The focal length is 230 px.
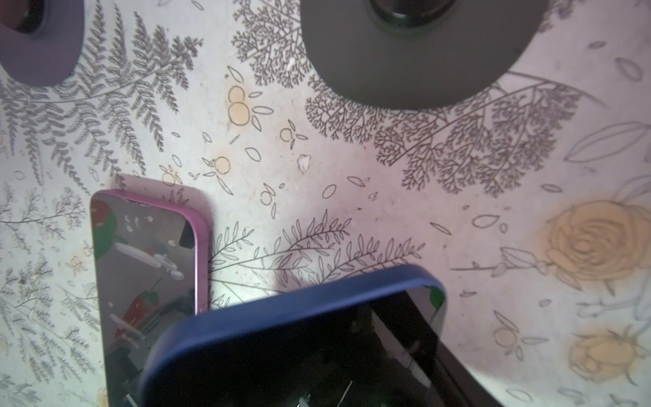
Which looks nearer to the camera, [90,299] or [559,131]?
[559,131]

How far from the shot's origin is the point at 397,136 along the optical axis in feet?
0.29

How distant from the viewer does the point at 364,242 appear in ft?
0.32

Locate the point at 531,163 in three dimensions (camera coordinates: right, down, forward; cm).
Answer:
(7.2, -1.1, 7.9)

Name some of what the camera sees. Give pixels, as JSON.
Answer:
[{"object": "blue-cased phone", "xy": [281, 335]}]

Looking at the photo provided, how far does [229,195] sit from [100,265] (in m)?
0.09

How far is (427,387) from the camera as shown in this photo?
63 millimetres

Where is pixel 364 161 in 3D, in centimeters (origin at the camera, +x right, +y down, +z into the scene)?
(1.7, -1.4, 9.3)

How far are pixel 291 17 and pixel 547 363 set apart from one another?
0.523 feet

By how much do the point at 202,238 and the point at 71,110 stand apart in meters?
0.11

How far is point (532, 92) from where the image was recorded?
0.08 metres

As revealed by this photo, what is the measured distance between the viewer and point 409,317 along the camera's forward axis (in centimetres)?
8.0

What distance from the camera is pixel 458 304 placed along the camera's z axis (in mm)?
91

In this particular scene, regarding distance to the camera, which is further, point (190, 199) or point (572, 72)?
point (190, 199)

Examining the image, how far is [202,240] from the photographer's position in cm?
11.0

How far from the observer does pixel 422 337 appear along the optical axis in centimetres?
7.5

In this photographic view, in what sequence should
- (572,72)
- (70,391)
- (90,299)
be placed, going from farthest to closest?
1. (70,391)
2. (90,299)
3. (572,72)

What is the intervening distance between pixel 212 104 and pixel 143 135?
0.148 ft
